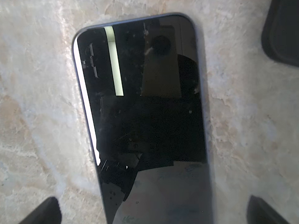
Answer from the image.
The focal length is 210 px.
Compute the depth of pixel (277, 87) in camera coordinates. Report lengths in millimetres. Around 123 mm.
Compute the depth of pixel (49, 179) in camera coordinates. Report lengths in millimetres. Around 147 mm.
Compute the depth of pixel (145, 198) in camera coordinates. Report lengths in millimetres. Around 147 mm.
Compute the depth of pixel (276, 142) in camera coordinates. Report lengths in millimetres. Around 132 mm.
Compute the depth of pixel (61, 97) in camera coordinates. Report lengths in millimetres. Around 132 mm.
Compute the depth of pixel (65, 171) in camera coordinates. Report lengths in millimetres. Around 145 mm.
